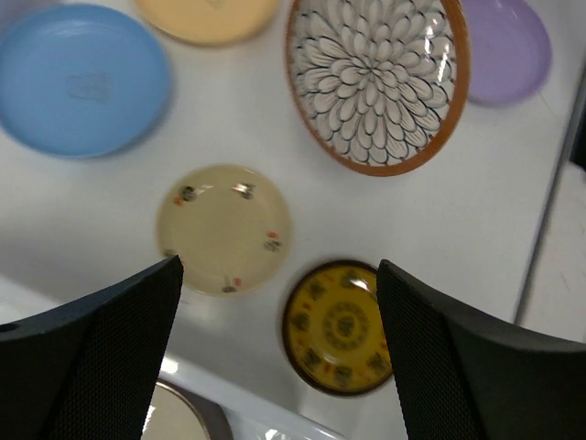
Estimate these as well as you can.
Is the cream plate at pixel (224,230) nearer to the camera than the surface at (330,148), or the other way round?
I'd say the surface at (330,148).
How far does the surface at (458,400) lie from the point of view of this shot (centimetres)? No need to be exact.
The surface at (458,400) sits about 7 centimetres away.
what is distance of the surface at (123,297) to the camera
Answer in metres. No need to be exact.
Looks like 0.10 metres.
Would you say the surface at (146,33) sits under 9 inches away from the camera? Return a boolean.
false
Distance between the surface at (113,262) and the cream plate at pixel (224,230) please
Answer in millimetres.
That's roughly 128 millimetres.
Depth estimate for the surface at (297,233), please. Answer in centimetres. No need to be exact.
43 centimetres.
